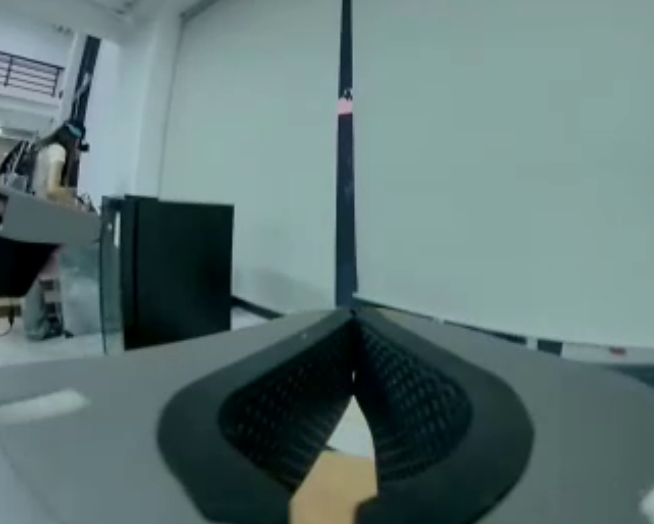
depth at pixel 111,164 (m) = 2.45
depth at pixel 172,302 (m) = 1.00
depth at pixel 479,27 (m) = 0.77
